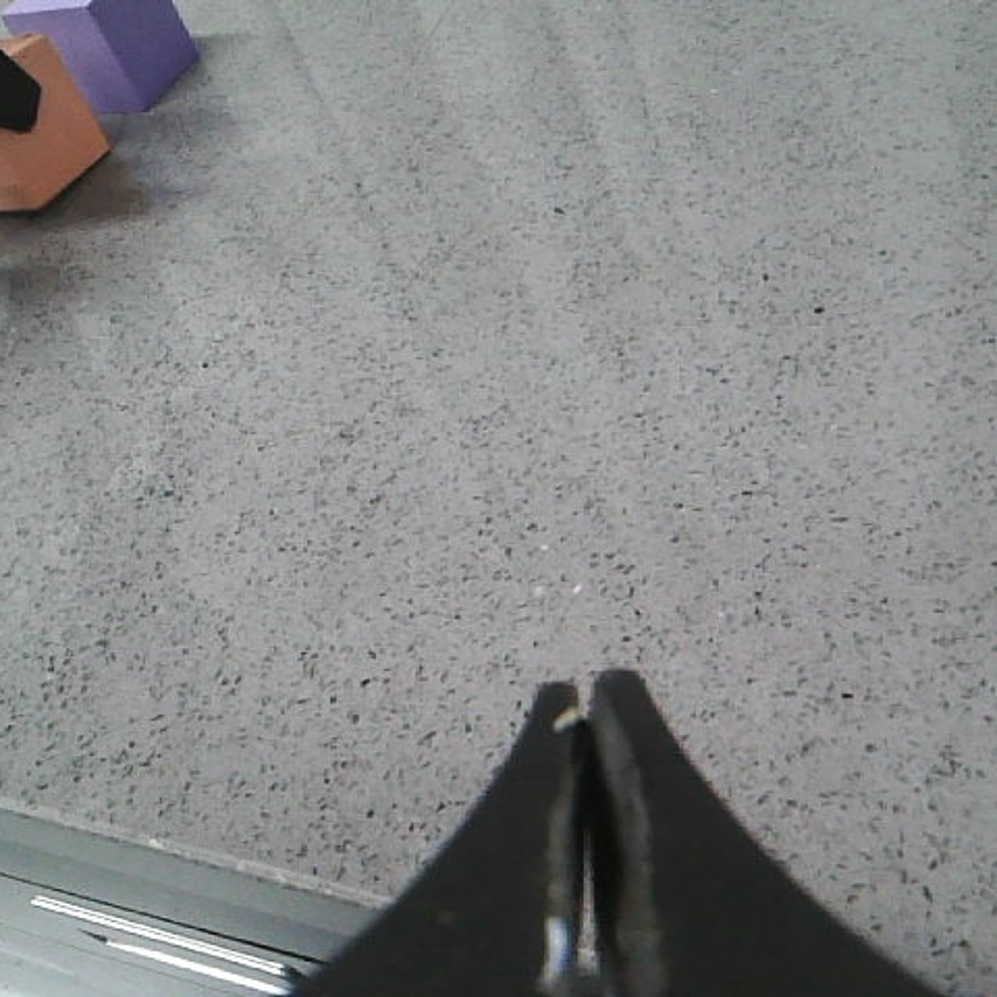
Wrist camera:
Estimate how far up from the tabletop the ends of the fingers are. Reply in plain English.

The tips are 0.130 m up.

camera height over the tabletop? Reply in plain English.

It's 0.237 m up.

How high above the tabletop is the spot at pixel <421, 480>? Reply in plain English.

Its height is 0.000 m.

